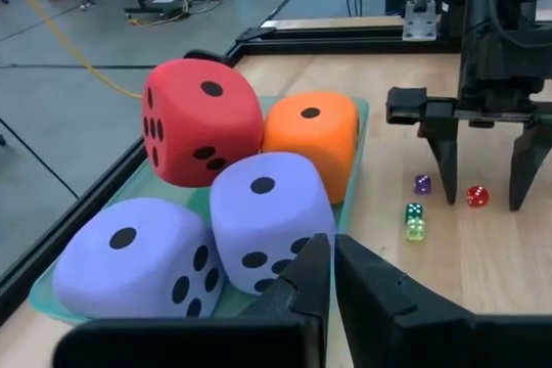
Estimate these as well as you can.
Input: Quick one: fingertip distance to the red die @ x=201, y=112?
Output: 170 millimeters
Input: Quick one: fingertip distance to the purple die @ x=270, y=204?
Output: 107 millimeters
Input: Check: the tray @ x=145, y=185 lies to the left of the end effector?
Output: yep
Input: What lateral offset separates the orange die @ x=311, y=124 from the gripper's fingertips?
Output: left: 1 millimeter
Input: How far to go forward till I'm level with the orange die @ x=311, y=124?
Output: 176 millimeters
